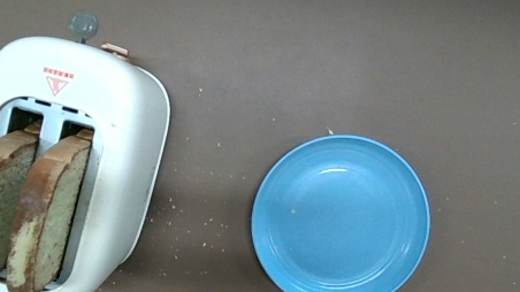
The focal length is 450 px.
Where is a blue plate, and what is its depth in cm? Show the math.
Pixel: (341, 207)
Edge pixels: (252, 223), (429, 223)
Apparent size = 429 - 252 = 177 px
Real size ≈ 19.7 cm
Distance = focal length · real size / apparent size = 450 · 19.7 / 177 = 50.1 cm
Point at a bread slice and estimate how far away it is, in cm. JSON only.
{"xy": [41, 227], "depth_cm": 27.7}
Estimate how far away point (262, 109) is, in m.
0.506
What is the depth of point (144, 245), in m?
0.516
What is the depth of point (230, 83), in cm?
50.3
